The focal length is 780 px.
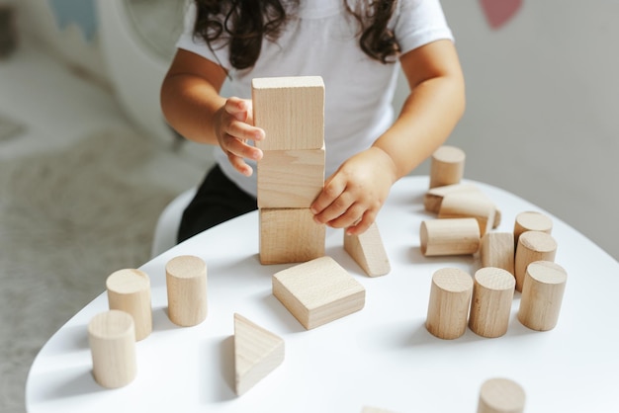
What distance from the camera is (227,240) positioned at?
0.76 metres

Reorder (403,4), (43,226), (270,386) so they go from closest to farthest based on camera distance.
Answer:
(270,386), (403,4), (43,226)

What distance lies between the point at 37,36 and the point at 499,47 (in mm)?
1389

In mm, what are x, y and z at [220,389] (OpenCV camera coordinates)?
(-67, 138, 588)

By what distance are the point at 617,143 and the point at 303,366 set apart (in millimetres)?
639

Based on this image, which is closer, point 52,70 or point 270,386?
point 270,386

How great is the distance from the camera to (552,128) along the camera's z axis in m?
1.12

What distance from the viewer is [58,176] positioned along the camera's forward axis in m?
1.61

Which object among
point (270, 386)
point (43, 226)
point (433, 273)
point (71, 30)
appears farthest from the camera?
point (71, 30)

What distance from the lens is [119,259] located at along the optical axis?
1.41 metres

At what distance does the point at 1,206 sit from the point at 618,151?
3.68ft

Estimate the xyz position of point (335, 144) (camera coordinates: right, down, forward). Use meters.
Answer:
(0.03, -0.08, 1.02)

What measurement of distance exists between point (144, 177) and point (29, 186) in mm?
229

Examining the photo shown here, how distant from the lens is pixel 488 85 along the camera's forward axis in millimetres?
1172

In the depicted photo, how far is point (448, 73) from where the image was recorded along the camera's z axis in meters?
0.89

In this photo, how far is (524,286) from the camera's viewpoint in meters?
0.66

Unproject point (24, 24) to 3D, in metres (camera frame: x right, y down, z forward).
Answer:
(-0.76, -0.49, 2.09)

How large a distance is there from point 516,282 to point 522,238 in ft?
0.13

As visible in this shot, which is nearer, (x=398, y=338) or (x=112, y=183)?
(x=398, y=338)

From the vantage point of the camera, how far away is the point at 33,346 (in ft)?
3.96

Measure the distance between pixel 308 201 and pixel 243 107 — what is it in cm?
10

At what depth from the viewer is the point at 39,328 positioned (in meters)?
1.24
